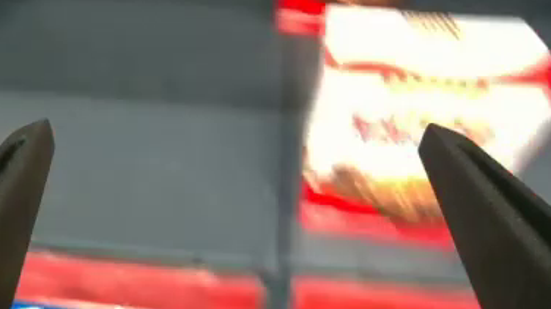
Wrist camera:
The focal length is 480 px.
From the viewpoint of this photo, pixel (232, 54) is 423 mm away.
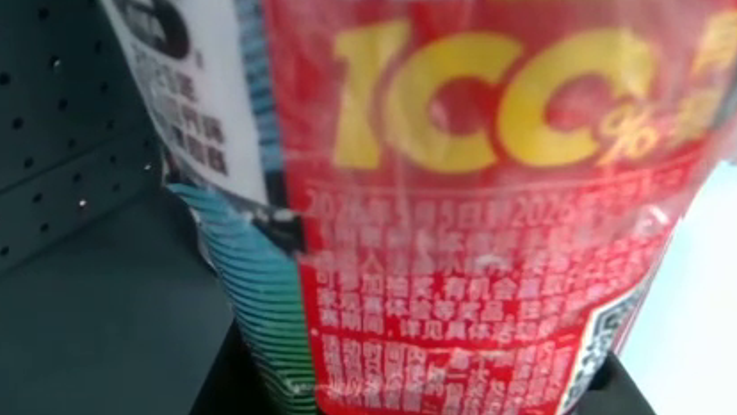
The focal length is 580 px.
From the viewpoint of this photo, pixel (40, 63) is 274 mm away.
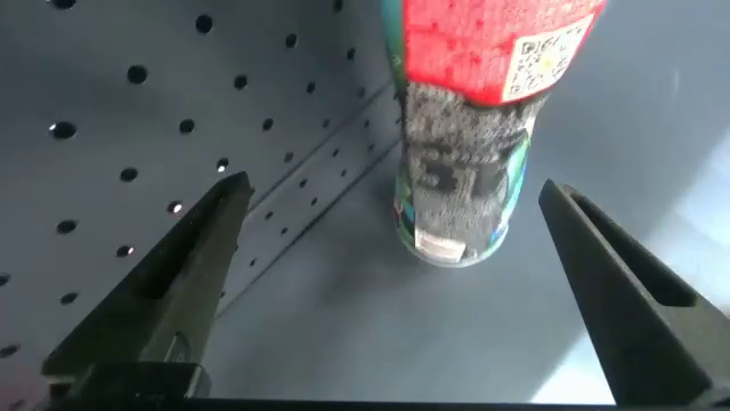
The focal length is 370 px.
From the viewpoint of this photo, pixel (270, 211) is 197 mm away.
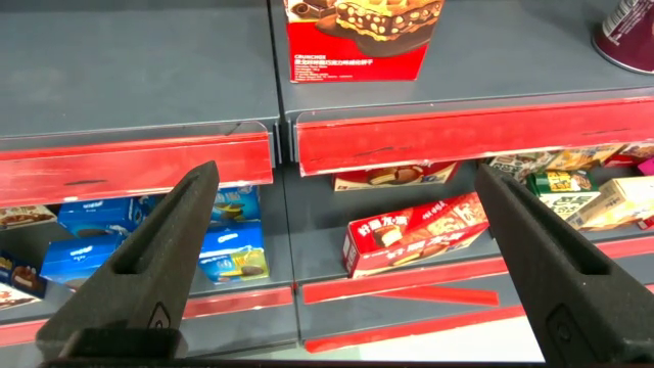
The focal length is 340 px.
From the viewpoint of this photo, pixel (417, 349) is 875 mm away.
